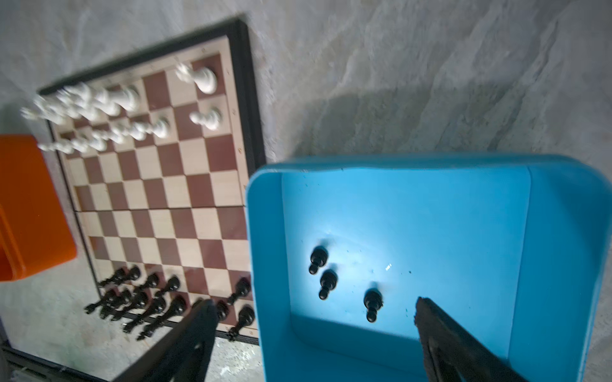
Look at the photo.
Estimate the offset from the camera to the black pawn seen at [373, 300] in mm, expressed along x right, y down, z forward. -> (50, 91, 186)
